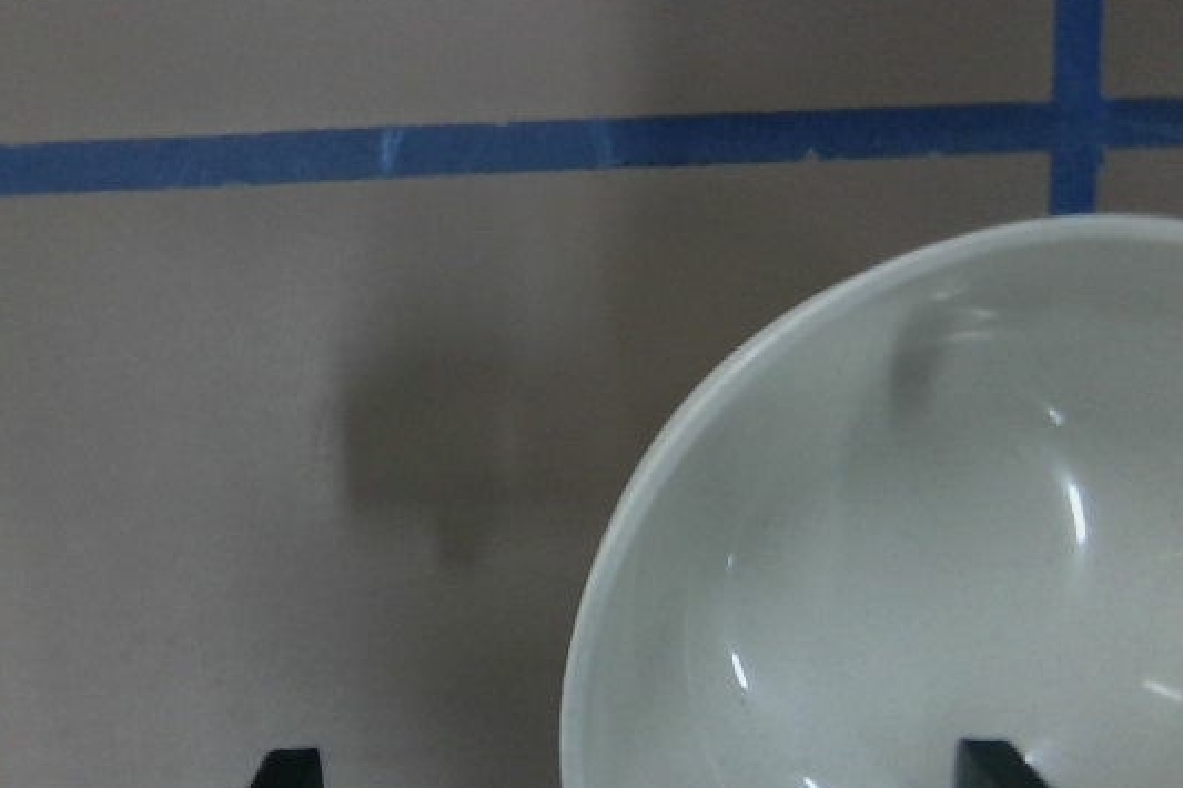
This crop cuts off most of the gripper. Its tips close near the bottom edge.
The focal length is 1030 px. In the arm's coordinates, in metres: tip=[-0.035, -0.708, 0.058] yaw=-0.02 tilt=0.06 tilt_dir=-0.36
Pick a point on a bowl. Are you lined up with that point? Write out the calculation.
Bowl: at (948, 513)
Where the gripper would land: (597, 633)
Gap right in the picture ~ 0.074 m
Gap up in the picture ~ 0.024 m
Picture right, in the arm's axes = (cos(yaw), sin(yaw)) = (cos(-0.02), sin(-0.02)) = (1.000, -0.020)
Picture up, in the arm's axes = (-sin(yaw), cos(yaw)) = (0.020, 1.000)
Move = gap right * picture right + gap up * picture up = 0.074 * (1.000, -0.020) + 0.024 * (0.020, 1.000) = (0.074, 0.023) m
New position = tip + move = (-0.035, -0.708) + (0.074, 0.023) = (0.039, -0.685) m
Length of the move = sqrt(0.074**2 + 0.023**2) = 0.077 m
Lined up (within 0.02 m)? 0.077 >= 0.02, so no
